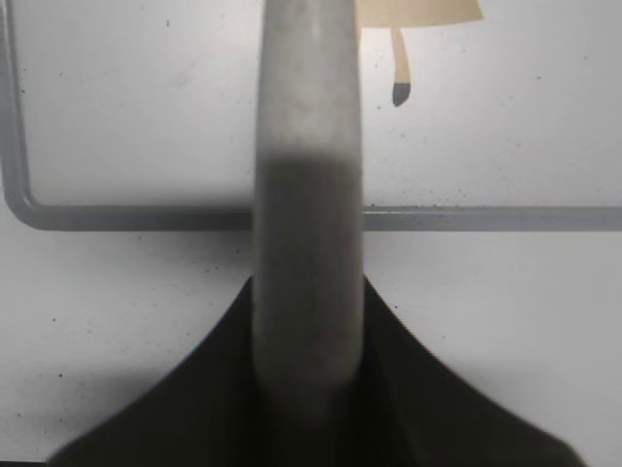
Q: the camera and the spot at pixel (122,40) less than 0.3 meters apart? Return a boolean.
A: true
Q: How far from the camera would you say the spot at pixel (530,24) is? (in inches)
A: 5.3 inches
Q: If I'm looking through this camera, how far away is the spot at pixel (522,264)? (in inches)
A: 6.0 inches
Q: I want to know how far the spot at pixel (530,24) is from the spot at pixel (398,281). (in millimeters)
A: 84 millimeters
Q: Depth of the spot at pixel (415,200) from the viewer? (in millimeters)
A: 144 millimeters
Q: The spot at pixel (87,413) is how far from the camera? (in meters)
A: 0.166 meters
